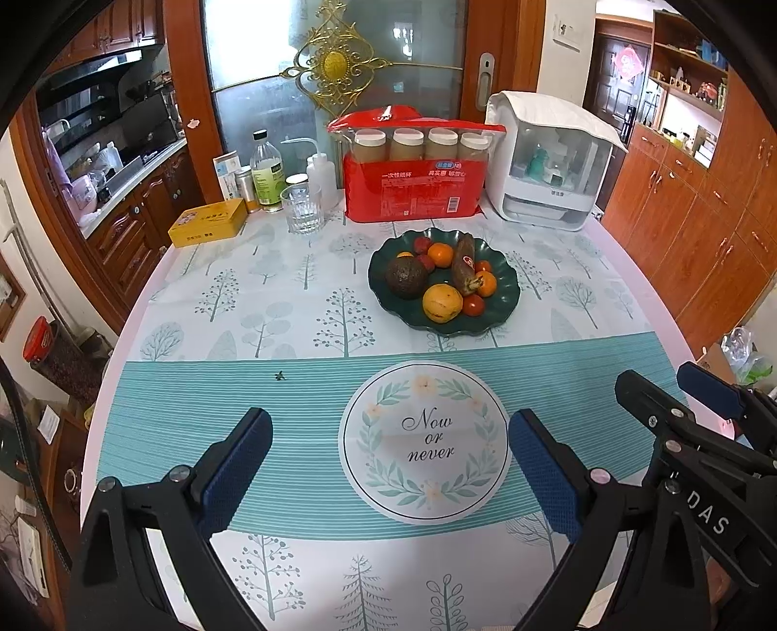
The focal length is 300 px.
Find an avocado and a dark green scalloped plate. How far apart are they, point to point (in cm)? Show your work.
Avocado: pixel (406, 272), depth ≈ 41.0 cm
Dark green scalloped plate: pixel (500, 305), depth ≈ 42.9 cm
Gap across the image ≈ 15.1 cm
Depth gap = 42.9 − 41.0 = 1.9 cm
Distance = √(gap across the image² + depth gap²) = √(15.1² + 1.9²) = 15.2 cm
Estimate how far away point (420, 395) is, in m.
0.36
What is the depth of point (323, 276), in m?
0.49
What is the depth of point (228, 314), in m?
0.44
